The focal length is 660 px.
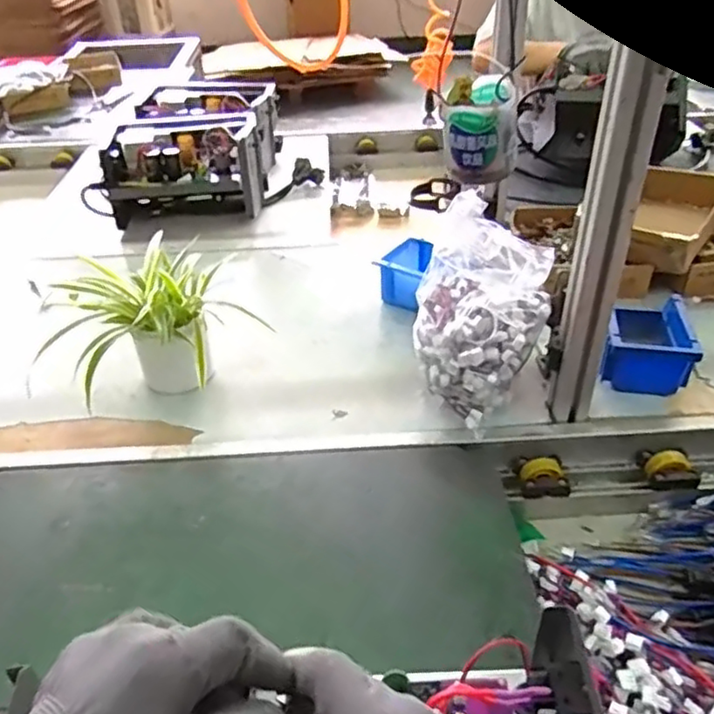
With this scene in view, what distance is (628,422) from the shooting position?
0.78m

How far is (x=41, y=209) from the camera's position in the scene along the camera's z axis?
1.46 metres

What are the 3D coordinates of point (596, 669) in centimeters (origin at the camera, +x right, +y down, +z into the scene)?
(21.8, 28.4, 59.9)

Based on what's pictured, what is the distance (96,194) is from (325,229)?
0.44 meters

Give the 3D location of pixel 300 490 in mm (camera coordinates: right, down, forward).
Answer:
(-61, 143, 709)

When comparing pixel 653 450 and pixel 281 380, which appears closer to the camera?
pixel 653 450

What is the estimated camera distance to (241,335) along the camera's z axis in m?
0.91

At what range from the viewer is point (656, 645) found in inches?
24.30

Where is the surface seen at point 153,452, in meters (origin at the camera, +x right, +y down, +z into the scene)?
(-0.236, 0.111, 0.764)

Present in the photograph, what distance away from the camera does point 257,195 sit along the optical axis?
1.28 meters

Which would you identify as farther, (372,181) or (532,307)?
(372,181)

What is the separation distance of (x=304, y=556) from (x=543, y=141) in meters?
1.07

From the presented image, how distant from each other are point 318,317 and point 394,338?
121 mm

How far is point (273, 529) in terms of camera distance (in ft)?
2.19

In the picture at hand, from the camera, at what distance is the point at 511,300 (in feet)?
2.46

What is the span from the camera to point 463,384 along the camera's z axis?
0.75m

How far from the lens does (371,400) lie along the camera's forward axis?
2.758 ft

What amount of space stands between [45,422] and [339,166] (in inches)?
40.90

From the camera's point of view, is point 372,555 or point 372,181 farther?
point 372,181

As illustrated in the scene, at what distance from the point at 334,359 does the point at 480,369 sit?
0.767ft

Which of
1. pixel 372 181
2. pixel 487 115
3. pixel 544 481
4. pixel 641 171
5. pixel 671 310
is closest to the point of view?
pixel 487 115

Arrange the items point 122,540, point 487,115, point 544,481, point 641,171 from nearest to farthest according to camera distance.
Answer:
point 487,115, point 641,171, point 122,540, point 544,481

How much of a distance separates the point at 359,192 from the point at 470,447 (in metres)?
0.92
